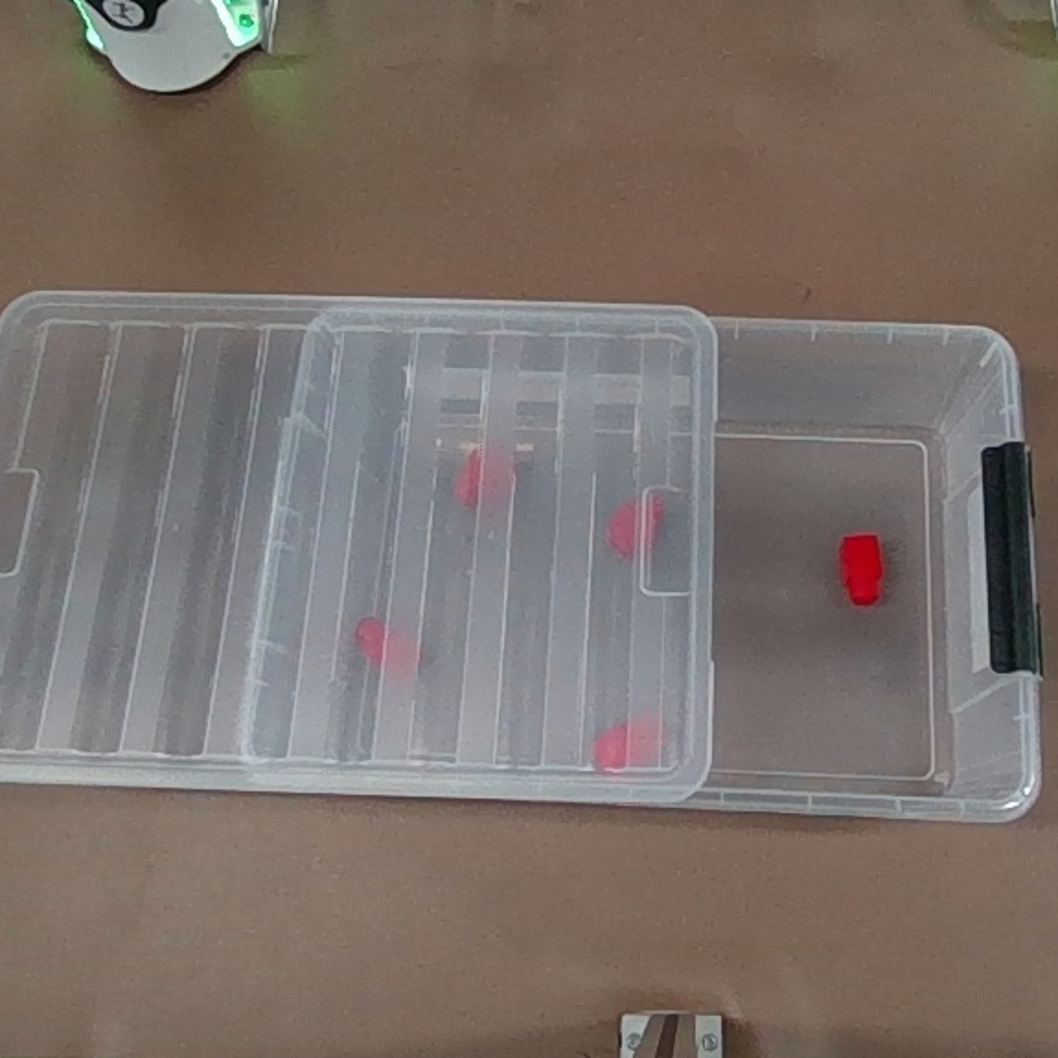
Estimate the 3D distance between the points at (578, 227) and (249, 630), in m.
0.547
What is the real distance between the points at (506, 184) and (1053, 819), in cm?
81.2
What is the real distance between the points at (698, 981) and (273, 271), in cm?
79.9
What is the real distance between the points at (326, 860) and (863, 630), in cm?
51.4
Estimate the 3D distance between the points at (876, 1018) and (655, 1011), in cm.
18.1
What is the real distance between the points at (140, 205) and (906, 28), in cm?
85.3
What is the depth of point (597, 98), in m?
1.278
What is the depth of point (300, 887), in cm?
101.5
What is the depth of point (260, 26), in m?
1.328
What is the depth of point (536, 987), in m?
0.985
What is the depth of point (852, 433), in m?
1.151
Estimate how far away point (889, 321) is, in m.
1.195
